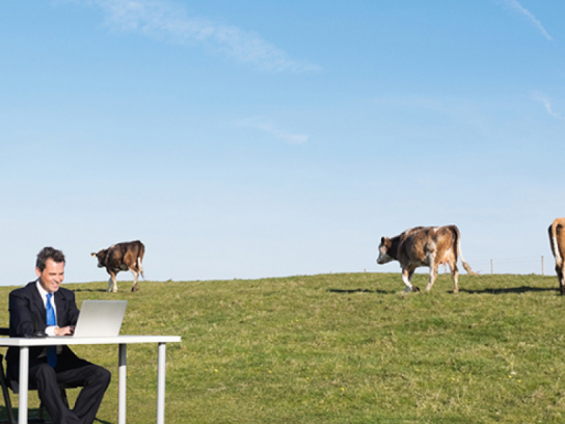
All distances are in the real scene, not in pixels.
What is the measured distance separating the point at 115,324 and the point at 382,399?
550cm

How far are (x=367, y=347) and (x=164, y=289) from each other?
59.3ft

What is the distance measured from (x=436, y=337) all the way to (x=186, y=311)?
9.86 meters

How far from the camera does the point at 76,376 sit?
8708 millimetres

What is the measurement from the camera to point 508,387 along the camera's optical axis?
12700 mm

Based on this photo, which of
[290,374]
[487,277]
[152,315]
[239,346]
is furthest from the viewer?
[487,277]

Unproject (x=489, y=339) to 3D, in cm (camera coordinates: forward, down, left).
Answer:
(1775, 281, -457)

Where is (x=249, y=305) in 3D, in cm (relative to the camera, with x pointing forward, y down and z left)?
(2550, 295, 104)

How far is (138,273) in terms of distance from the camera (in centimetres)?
3740

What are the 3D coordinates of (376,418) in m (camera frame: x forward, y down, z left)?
(11.01, 2.82, -1.28)

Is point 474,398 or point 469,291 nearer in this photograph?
point 474,398

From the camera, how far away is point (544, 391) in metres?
12.1

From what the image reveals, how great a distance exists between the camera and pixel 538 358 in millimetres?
15295

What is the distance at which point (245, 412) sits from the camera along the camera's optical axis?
1156 centimetres

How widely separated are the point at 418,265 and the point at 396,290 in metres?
1.36

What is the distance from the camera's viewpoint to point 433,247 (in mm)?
27036

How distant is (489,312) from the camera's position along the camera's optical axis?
20.6 metres

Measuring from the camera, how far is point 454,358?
15222 millimetres

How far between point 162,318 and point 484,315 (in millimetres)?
9530

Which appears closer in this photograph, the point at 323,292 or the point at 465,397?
the point at 465,397

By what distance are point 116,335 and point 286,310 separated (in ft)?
51.7

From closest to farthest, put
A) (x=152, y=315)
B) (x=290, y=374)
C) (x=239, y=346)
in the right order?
1. (x=290, y=374)
2. (x=239, y=346)
3. (x=152, y=315)
